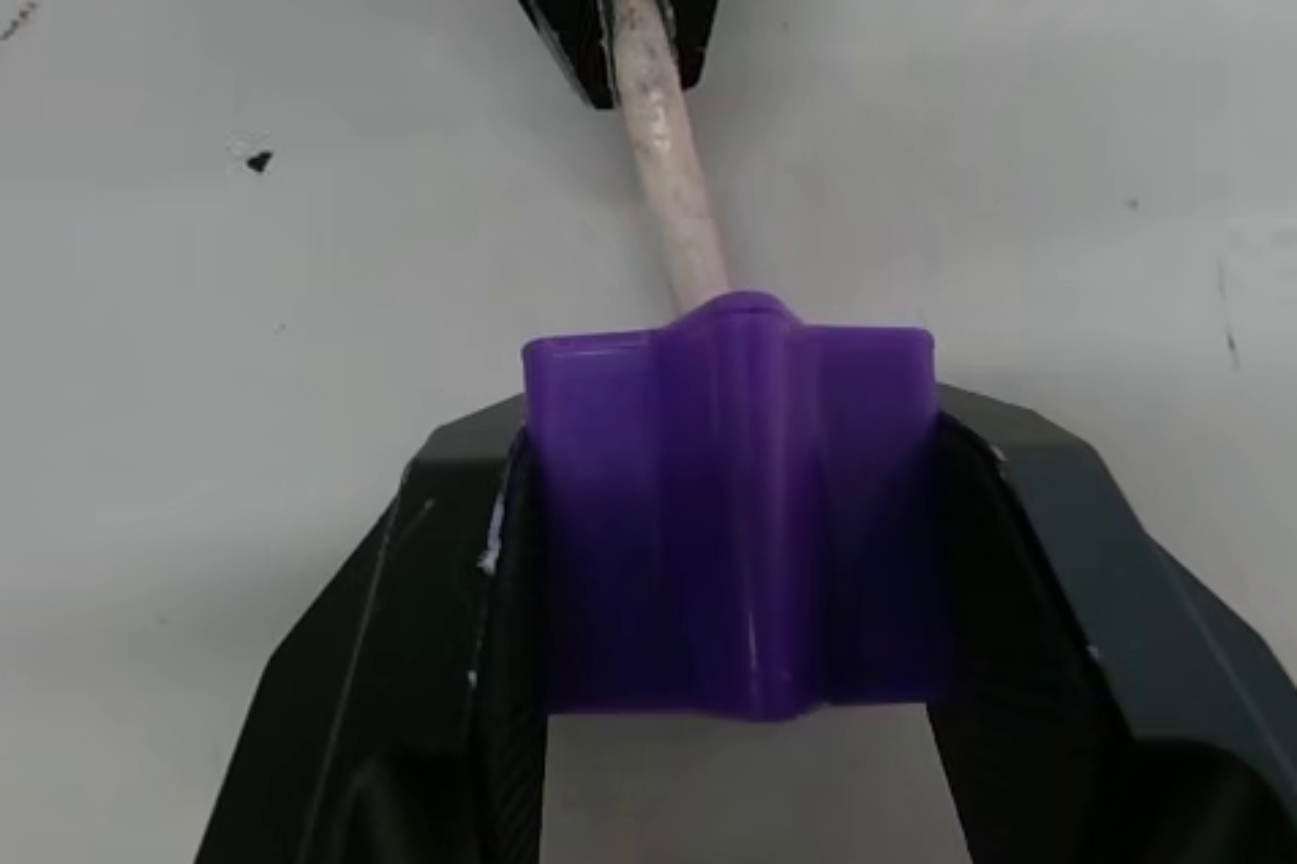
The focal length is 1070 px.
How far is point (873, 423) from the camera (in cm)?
8.0
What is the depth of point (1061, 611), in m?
0.062
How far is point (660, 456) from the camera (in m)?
0.079
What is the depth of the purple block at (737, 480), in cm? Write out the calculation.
Physical span ≈ 2.9 cm
Edges: (723, 299), (757, 720)
Span in pixels = √((757 − 723)² + (720 − 299)²) = 422 px
Distance = focal length × physical span ÷ span in pixels = 1070 × 2.9 ÷ 422 = 7.4 cm
